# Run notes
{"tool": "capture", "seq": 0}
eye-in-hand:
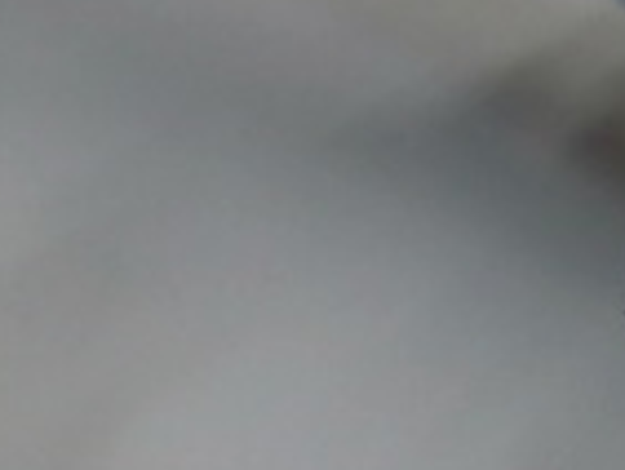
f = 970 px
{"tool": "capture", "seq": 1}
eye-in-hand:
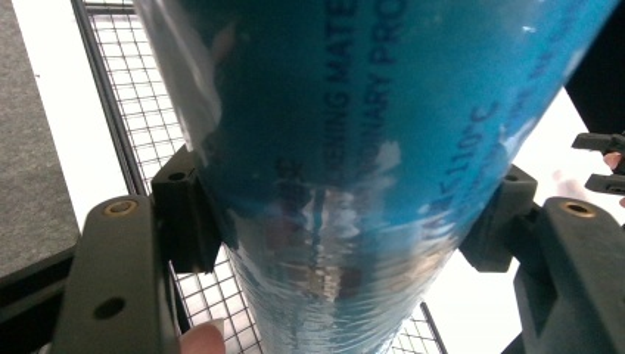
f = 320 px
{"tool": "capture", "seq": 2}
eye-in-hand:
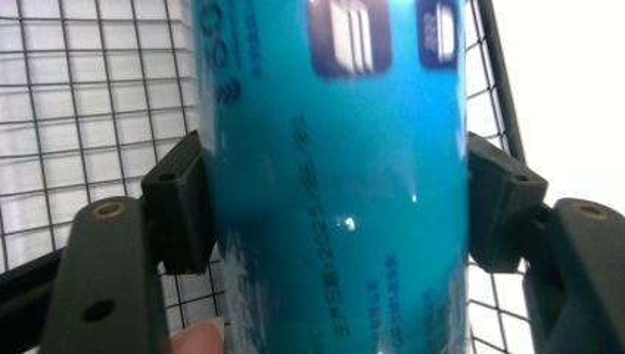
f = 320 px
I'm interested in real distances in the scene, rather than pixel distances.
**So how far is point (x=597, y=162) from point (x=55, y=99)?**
About 31.0cm

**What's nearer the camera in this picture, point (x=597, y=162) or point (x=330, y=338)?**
Point (x=330, y=338)

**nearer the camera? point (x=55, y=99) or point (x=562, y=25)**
Point (x=55, y=99)

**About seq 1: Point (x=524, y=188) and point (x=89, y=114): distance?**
About 32.4cm

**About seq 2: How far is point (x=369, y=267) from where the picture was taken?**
About 6.5cm

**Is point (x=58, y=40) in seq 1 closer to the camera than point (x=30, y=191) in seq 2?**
No

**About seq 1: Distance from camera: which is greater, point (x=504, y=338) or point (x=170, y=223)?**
Point (x=504, y=338)

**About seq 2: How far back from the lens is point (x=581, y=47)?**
About 22.0cm

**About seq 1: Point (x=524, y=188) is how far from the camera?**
About 7.9cm

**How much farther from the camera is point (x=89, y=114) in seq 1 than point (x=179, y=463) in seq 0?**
9.9cm

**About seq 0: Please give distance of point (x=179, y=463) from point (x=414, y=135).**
About 12.0cm

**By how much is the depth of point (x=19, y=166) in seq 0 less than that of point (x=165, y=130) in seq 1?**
7.9cm

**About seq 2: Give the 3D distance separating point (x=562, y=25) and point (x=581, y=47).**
About 2.2cm

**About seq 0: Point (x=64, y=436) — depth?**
About 17.1cm

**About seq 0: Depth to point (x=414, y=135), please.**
About 26.2cm

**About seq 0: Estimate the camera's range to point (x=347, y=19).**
About 27.6cm

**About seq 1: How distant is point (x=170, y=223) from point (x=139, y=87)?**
About 23.6cm

